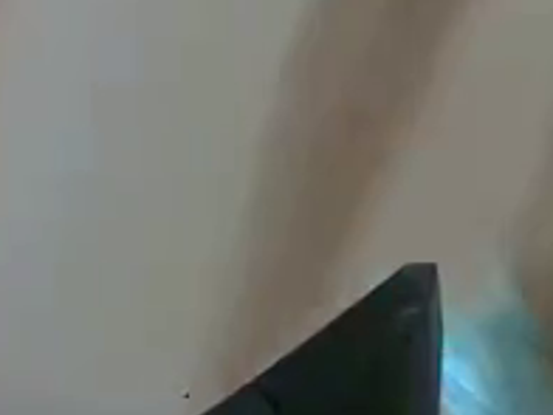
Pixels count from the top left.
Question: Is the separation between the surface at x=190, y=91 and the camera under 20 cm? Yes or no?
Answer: yes

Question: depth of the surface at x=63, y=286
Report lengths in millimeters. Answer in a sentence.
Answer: The estimated depth of the surface at x=63, y=286 from the camera is 168 mm.

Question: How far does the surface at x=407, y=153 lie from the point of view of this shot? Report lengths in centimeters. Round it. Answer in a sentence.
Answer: The estimated depth of the surface at x=407, y=153 from the camera is 15 cm.

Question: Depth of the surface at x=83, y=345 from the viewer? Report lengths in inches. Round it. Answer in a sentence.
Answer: The surface at x=83, y=345 sits 7 in from the camera.

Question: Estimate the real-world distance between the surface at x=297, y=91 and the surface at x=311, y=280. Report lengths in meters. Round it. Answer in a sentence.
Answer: A straight line from the surface at x=297, y=91 to the surface at x=311, y=280 would be 0.03 m long.

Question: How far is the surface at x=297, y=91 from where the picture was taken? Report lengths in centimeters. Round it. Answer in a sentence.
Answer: Measured from the camera, the surface at x=297, y=91 is 15 cm away.

